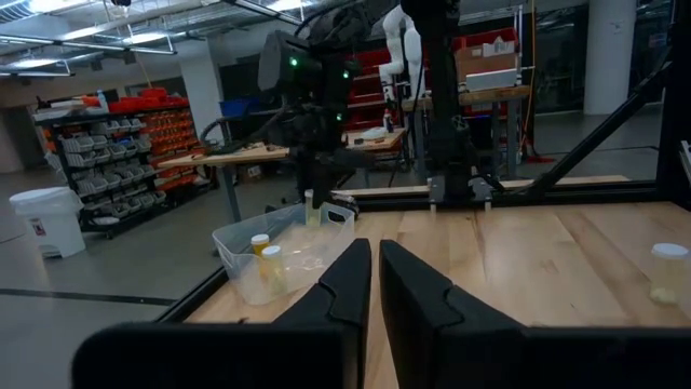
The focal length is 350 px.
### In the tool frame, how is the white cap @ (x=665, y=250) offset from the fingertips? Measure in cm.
right: 32.5 centimetres, down: 12.2 centimetres, forward: 23.0 centimetres

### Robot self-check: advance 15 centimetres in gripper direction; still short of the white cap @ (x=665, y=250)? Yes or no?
yes

